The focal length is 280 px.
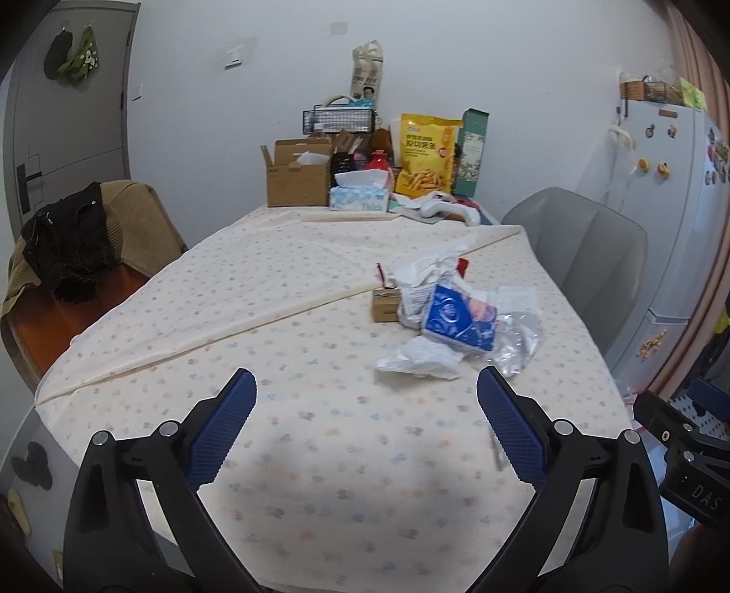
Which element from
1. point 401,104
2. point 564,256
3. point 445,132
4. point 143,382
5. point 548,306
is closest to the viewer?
point 143,382

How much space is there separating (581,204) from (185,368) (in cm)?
96.5

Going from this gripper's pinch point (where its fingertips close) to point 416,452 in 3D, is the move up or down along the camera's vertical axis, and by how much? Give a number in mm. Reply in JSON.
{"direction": "down", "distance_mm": 90}

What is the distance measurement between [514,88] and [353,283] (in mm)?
1126

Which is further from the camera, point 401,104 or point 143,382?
point 401,104

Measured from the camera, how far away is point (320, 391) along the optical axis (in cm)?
23.6

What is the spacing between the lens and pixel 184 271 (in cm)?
39.1

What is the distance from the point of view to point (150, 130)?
100.1 cm

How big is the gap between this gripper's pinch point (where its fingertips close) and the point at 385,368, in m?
0.111

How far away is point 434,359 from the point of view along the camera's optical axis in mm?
229

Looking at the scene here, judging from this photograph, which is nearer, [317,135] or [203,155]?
[317,135]

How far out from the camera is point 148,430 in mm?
168

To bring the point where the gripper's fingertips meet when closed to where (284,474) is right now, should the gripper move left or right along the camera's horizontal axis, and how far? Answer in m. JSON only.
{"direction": "left", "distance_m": 0.058}

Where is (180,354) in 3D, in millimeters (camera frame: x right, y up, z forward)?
(-199, -67, 252)

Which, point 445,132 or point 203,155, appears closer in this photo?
point 445,132

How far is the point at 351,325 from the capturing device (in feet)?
1.046

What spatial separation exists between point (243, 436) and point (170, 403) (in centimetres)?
8.3

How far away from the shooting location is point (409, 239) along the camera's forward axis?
1.697 ft

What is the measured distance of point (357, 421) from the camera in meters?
0.214

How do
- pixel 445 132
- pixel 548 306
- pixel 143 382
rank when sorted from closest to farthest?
pixel 143 382
pixel 548 306
pixel 445 132

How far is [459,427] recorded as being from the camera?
0.687 ft

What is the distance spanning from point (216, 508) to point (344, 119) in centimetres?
106.1

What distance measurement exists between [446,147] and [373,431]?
2.911ft

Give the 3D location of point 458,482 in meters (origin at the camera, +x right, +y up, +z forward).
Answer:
(0.070, -0.142, 0.166)

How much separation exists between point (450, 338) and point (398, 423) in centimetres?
9.4

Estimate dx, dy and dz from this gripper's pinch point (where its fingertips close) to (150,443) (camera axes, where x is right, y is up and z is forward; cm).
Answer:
(-6.0, -0.8, -7.7)

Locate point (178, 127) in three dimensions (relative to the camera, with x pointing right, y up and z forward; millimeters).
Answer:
(-942, 833, 1002)
